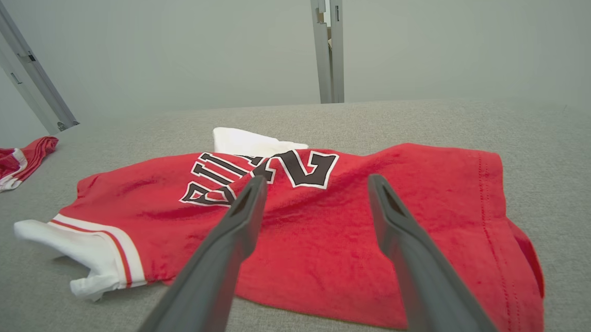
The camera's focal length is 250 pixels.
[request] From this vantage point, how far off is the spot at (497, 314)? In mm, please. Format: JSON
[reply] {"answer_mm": 140}
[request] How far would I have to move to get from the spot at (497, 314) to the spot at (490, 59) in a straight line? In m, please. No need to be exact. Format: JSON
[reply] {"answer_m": 0.72}
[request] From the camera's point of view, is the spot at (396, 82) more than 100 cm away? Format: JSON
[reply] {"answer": false}
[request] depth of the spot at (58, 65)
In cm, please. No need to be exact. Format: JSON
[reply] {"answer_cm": 88}
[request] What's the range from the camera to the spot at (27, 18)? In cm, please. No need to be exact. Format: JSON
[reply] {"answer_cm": 79}
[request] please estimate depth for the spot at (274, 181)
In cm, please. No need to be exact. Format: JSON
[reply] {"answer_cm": 24}
